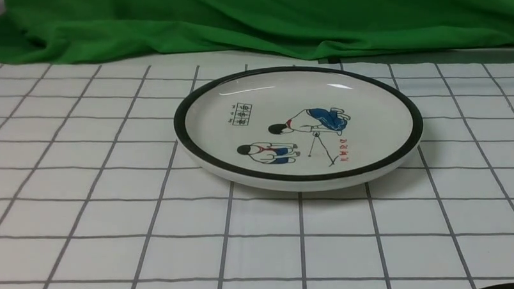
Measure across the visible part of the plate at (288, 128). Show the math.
Physical span ~ 18.0 cm
Opposite edges: (175, 129), (422, 129)
Span in the image = 422 - 175 = 247 px
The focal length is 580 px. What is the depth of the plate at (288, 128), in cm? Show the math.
Depth = focal length * physical span / span in the image = 580 * 18.0 / 247 = 42.3 cm
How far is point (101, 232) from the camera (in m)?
0.357
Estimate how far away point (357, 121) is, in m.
0.469
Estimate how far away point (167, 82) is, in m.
0.538
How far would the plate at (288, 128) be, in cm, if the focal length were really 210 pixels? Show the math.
Depth = focal length * physical span / span in the image = 210 * 18.0 / 247 = 15.3 cm
